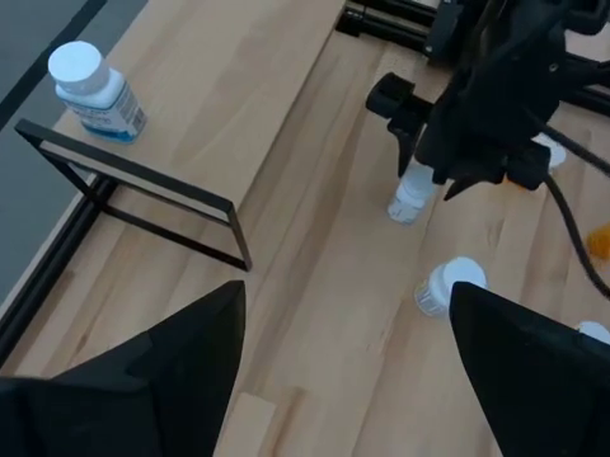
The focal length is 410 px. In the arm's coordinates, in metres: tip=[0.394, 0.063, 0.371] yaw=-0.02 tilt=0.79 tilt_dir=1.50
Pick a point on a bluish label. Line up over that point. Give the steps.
Bluish label: at (109, 116)
Going straight down, the gripper lands at: (310, 395)
Offset right in the picture ≈ -0.176 m
Offset up in the picture ≈ 0.204 m
Picture right, in the arm's axes = (cos(yaw), sin(yaw)) = (cos(-0.02), sin(-0.02)) = (1.000, -0.020)
Picture up, in the arm's axes = (-sin(yaw), cos(yaw)) = (0.020, 1.000)
Move = offset right × picture right + offset up × picture up = -0.176 × (1.000, -0.020) + 0.204 × (0.020, 1.000) = (-0.172, 0.208) m
New position = tip + move = (0.394, 0.063) + (-0.172, 0.208) = (0.222, 0.271) m
Length of the move = √((-0.172)² + 0.208²) = 0.270 m
Lined up before the move (within 0.02 m)? 0.270 ≥ 0.02, so no
